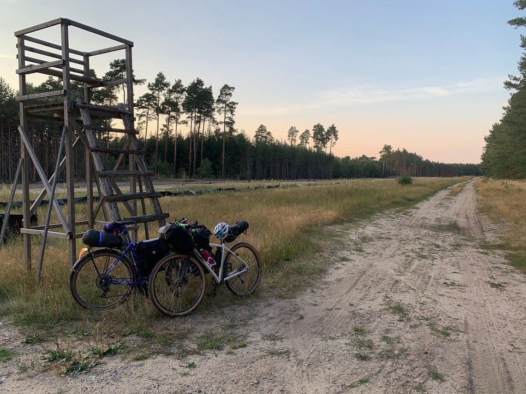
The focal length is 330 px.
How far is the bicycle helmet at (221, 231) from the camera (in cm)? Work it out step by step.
Edge pixels: (221, 222), (221, 239)
Real size ≈ 24.0 cm
Apparent size = 239 - 222 = 17 px
Distance = focal length × real size / apparent size = 330 × 24.0 / 17 = 465.9 cm
